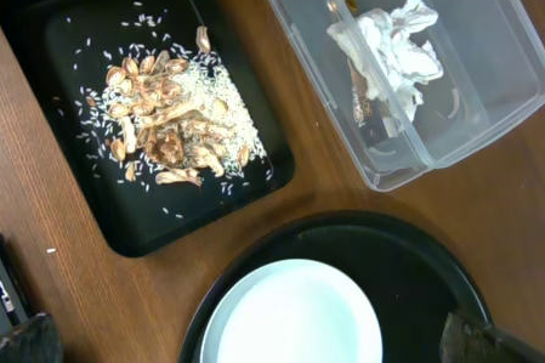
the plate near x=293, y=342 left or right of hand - right
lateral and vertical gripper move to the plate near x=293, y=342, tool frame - 3.8 cm right, then 23.7 cm down
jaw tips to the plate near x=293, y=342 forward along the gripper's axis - 22.0 cm
